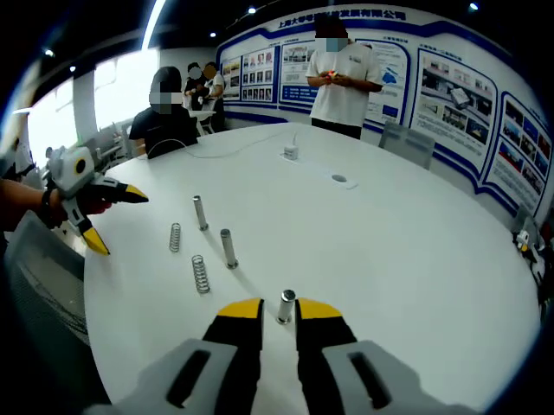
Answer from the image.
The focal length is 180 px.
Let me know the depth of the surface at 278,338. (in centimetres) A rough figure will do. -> About 15 centimetres.
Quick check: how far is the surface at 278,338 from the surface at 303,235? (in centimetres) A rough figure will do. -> About 16 centimetres.
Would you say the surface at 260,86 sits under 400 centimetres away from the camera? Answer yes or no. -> Yes.
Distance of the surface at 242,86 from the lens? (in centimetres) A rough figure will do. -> About 311 centimetres.
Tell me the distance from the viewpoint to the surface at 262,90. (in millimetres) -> About 2784 millimetres.
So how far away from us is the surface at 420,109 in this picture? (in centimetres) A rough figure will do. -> About 122 centimetres.
